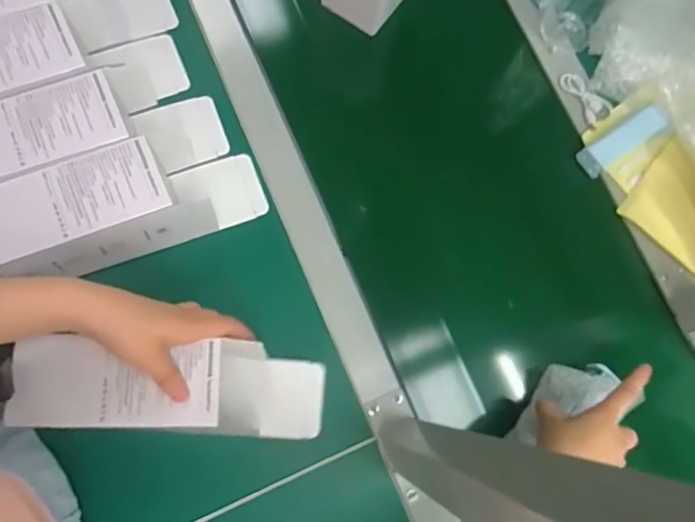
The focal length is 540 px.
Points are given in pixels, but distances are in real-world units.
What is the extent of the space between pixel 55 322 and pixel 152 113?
0.863 feet

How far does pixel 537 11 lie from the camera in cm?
65.0

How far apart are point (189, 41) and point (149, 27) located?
0.138 feet

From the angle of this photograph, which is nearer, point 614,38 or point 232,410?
point 232,410

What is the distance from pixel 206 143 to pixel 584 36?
44.3cm

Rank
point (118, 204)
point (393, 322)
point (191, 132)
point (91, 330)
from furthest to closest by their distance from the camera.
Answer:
1. point (393, 322)
2. point (191, 132)
3. point (118, 204)
4. point (91, 330)

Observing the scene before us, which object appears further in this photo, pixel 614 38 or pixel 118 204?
pixel 614 38

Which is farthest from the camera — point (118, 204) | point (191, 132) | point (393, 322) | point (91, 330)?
point (393, 322)

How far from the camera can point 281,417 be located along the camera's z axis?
1.652 ft

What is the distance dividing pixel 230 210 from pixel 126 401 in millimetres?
208

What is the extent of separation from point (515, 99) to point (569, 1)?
0.199 metres

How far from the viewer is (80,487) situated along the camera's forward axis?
473mm

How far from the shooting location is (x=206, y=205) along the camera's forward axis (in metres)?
0.494

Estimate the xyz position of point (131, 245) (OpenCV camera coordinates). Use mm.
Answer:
(-198, -14, 500)

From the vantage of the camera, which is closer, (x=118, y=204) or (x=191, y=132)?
(x=118, y=204)

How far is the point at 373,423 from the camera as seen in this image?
517 mm

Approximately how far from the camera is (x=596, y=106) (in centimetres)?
61.2

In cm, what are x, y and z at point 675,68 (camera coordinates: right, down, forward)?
(36.4, -21.3, 60.4)

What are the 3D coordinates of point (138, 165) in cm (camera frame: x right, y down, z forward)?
(-18.3, -8.3, 47.6)

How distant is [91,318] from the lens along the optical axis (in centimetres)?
38.8

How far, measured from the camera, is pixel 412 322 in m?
1.047

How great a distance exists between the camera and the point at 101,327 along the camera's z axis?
15.51 inches

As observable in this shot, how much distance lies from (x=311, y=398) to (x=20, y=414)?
236 mm
